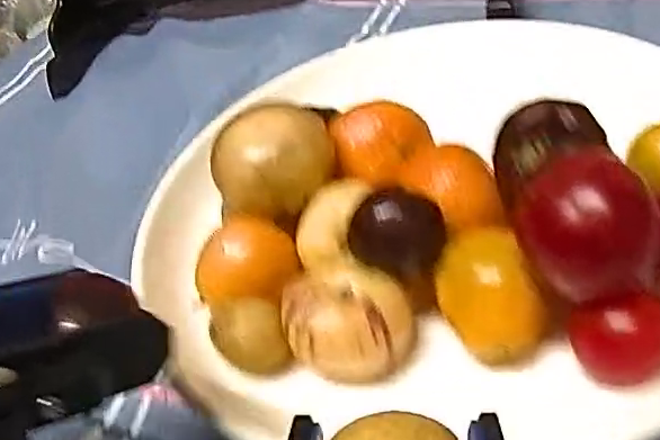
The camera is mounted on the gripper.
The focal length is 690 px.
Q: Determine whether the large red plum is wider than 2 cm.
[1] No
[2] Yes
A: [2]
Q: Along the viewing direction, how far away is the large red plum?
[1] 11.7 cm
[2] 18.1 cm
A: [2]
